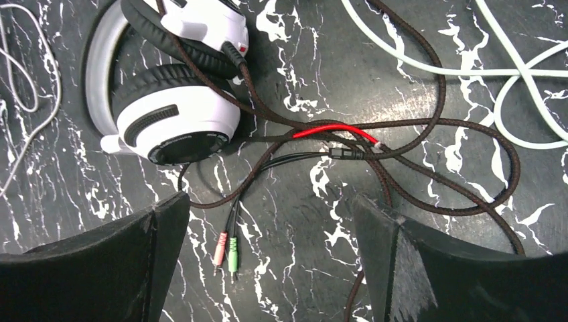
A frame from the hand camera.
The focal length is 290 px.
Suppose someone nudged the headset near (166, 121) closer to the gripper. In the camera's view, would it shift right or left?
right
Which vertical line of a 3x3 composition grid lies farther from the headset near (166, 121): right or left?
right
